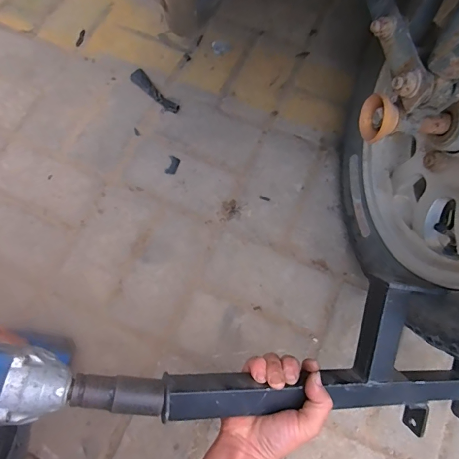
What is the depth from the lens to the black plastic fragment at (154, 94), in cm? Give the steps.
Opposite edges: (133, 72), (175, 113)
Real span across the view ≈ 10.7 cm
Span in the image = sqrt((175 - 133)^2 + (113 - 72)^2) = 59 px
Focal length ≈ 370 px
Distance = focal length * real span / span in the image = 370 * 10.7 / 59 = 67.1 cm
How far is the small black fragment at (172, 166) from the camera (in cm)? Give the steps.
Opposite edges: (175, 156), (170, 174)
Real span across the view ≈ 3.2 cm
Span in the image = sqrt((175 - 170)^2 + (174 - 156)^2) = 19 px
Distance = focal length * real span / span in the image = 370 * 3.2 / 19 = 62.3 cm
